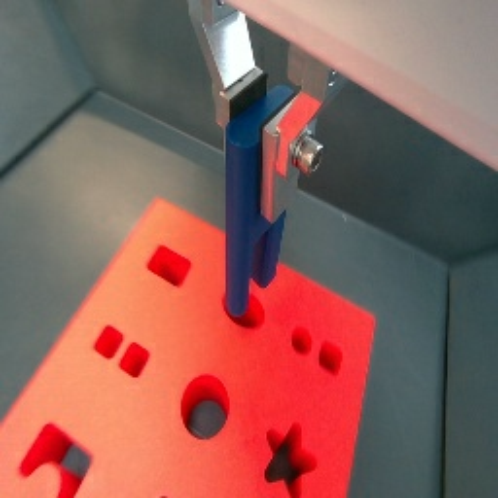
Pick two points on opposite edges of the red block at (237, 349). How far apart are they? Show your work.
True span ≈ 25.6 cm
Opposite edges: (53, 349), (370, 349)
Span in pixels = 370 - 53 = 317 px
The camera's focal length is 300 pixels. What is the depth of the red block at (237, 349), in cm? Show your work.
Distance = focal length * true span / span in pixels = 300 * 25.6 / 317 = 24.2 cm
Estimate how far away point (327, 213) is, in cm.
39.2
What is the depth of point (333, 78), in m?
0.10
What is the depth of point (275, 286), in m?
0.28
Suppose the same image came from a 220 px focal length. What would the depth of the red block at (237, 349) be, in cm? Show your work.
Distance = focal length * true span / span in pixels = 220 * 25.6 / 317 = 17.8 cm
